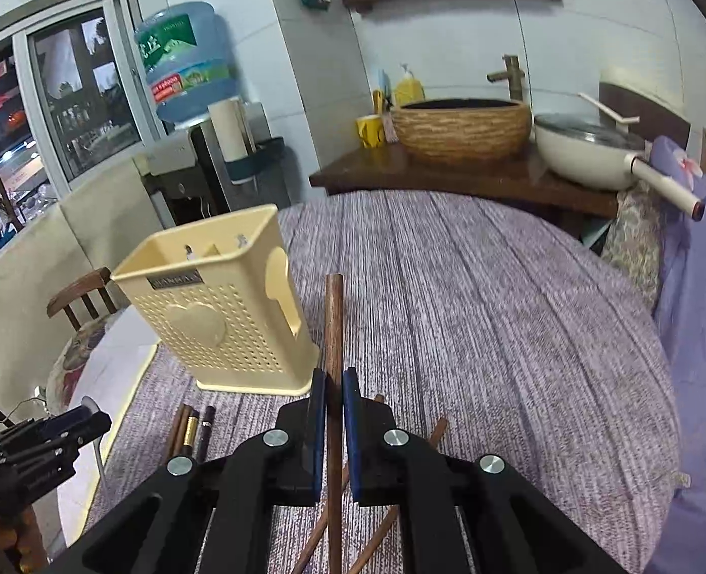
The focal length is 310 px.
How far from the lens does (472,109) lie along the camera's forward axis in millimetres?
552

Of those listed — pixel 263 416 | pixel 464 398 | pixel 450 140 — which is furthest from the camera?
pixel 450 140

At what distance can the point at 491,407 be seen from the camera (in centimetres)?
22.0

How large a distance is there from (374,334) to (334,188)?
65.0 centimetres

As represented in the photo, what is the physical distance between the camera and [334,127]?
2.909 ft

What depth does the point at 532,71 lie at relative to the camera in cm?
67.5

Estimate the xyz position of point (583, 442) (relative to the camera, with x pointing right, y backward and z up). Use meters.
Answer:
(0.183, -0.170, -0.117)

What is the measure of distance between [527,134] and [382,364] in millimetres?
679

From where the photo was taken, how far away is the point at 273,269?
217 millimetres

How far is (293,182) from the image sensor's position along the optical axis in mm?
959

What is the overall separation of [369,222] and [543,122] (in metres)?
0.448

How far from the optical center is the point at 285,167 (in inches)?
36.85

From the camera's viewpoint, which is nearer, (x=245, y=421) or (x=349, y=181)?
(x=245, y=421)

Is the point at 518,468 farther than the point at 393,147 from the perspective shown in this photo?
No

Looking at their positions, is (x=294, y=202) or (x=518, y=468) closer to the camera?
(x=518, y=468)

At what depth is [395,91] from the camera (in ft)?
2.967

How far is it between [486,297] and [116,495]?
1.457 feet

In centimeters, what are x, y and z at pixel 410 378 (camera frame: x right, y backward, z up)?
(5.1, -26.0, -7.9)

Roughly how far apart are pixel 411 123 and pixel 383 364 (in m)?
0.590

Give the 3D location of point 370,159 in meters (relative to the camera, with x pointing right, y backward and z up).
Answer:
(0.053, -0.844, 0.366)

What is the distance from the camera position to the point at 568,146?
0.451m

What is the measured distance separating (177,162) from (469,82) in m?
0.937

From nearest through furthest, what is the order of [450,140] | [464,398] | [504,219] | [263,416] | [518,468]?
[518,468] → [464,398] → [263,416] → [504,219] → [450,140]
